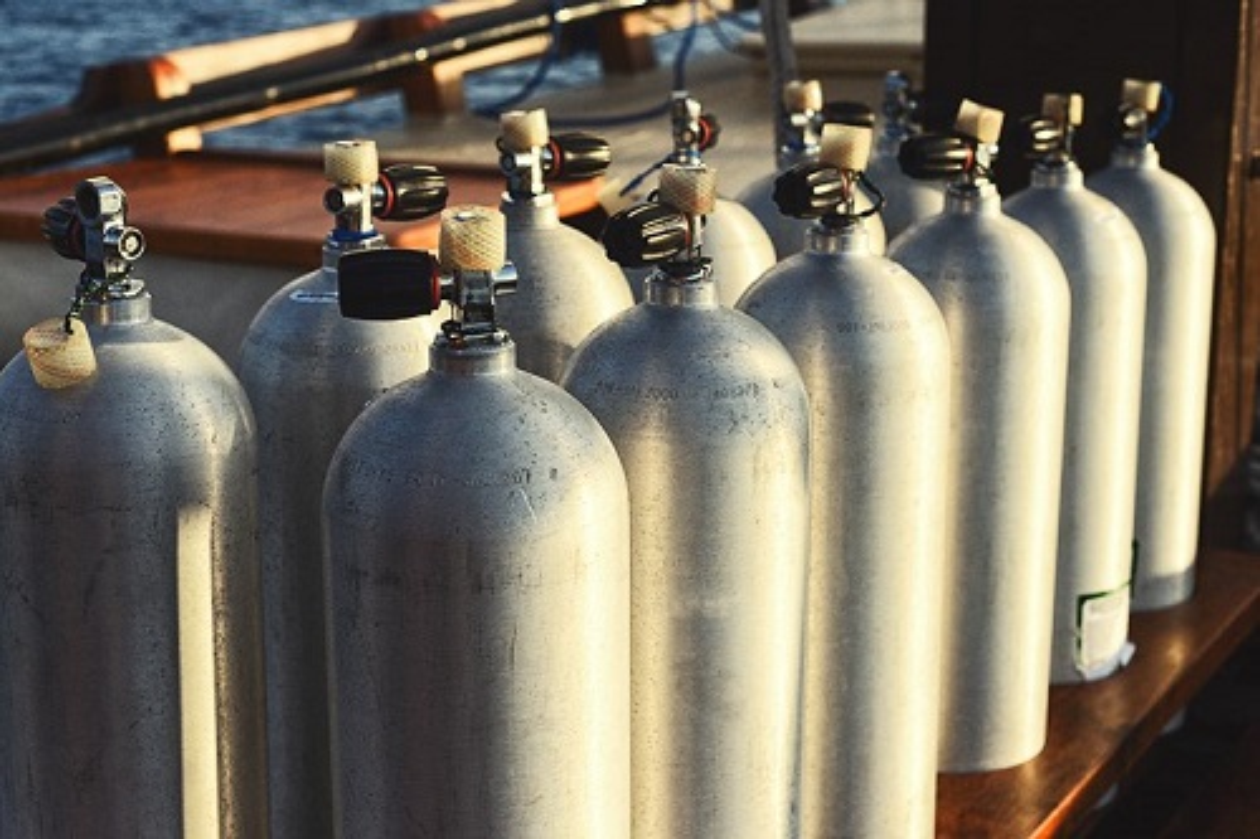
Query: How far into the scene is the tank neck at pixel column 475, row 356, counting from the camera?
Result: Roughly 2.32 metres from the viewpoint.
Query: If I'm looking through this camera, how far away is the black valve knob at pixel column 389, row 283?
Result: Around 2.34 metres.
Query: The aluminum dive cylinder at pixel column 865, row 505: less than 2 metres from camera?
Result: no
